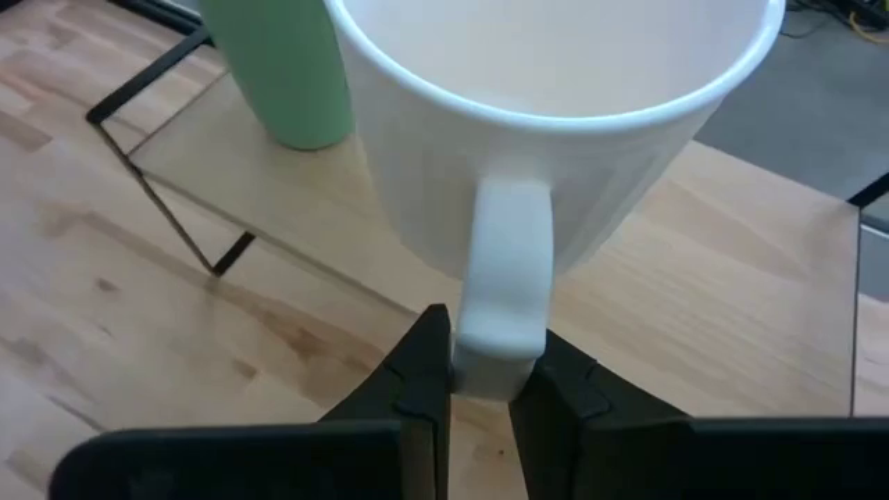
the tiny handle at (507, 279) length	4 cm
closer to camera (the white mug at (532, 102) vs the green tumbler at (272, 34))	the white mug
